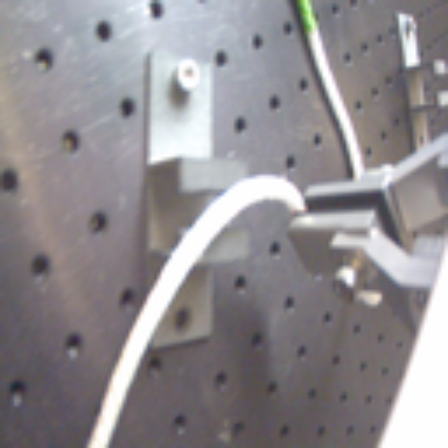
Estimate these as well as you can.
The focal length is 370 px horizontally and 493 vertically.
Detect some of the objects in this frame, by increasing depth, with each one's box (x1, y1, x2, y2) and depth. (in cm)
- gray metal bracket: [147, 52, 248, 346]; 11.4 cm
- gray metal bracket: [396, 14, 448, 150]; 26.1 cm

